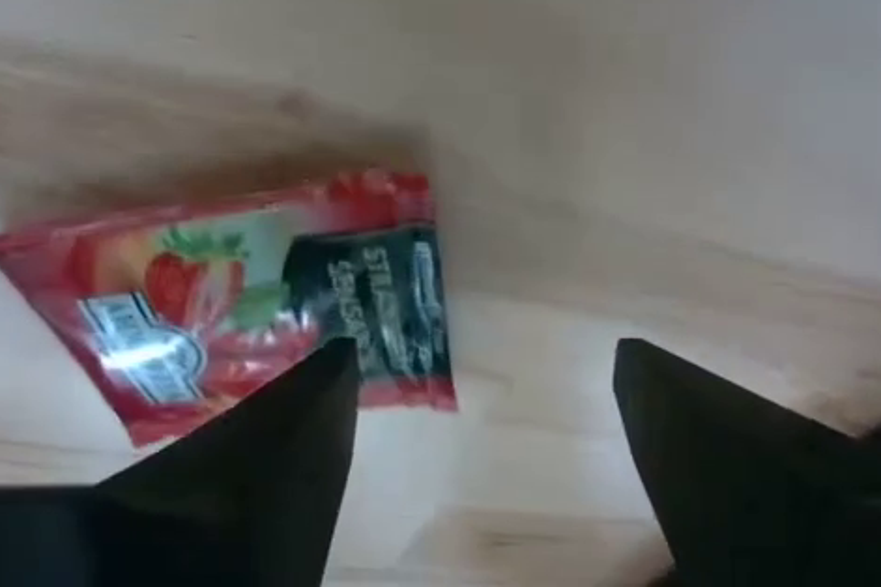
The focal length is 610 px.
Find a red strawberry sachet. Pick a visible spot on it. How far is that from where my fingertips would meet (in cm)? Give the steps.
Where the fingertips would meet: at (489, 359), depth ≈ 10.9 cm
Red strawberry sachet: at (189, 296), depth ≈ 11.0 cm
Ahead = object depth − fingertip depth = 11.0 − 10.9 = 0.1 cm
Right of the fingertips ≈ -5.4 cm
Down from the fingertips ≈ -1.1 cm
Total distance = √(ahead² + right² + down²) = √(0.1² + (-5.4)² + (-1.1)²) = 5.5 cm
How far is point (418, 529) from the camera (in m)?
0.19
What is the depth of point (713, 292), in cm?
12.9
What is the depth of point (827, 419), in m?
0.17
